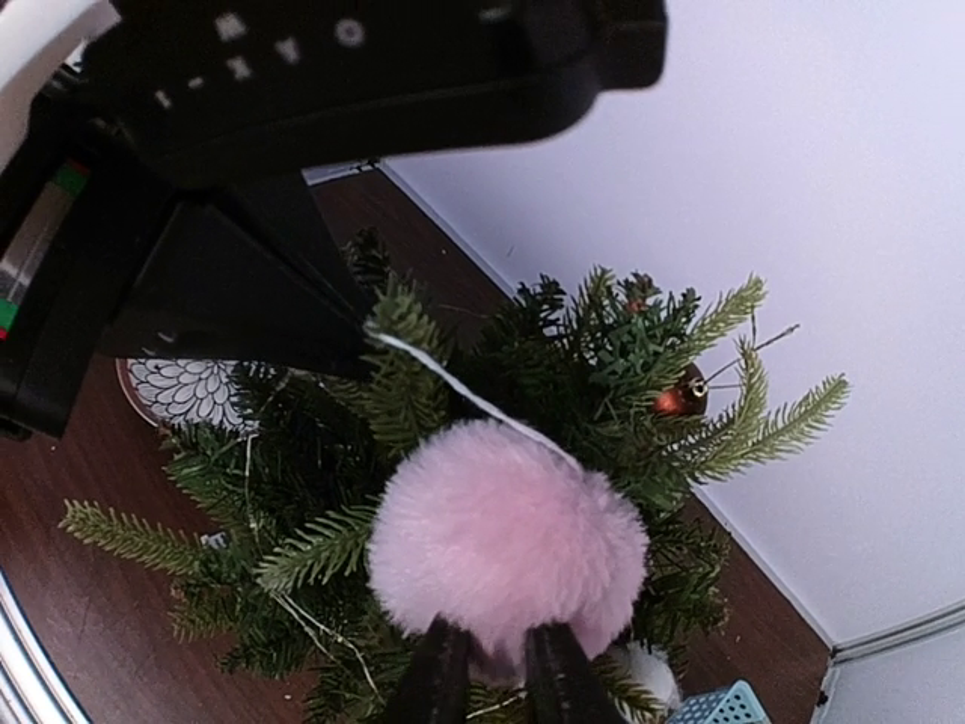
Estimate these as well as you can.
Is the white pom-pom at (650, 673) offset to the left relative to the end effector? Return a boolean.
False
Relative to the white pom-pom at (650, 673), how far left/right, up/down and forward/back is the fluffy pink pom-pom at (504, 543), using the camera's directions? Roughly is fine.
46mm to the left; 64mm up; 46mm back.
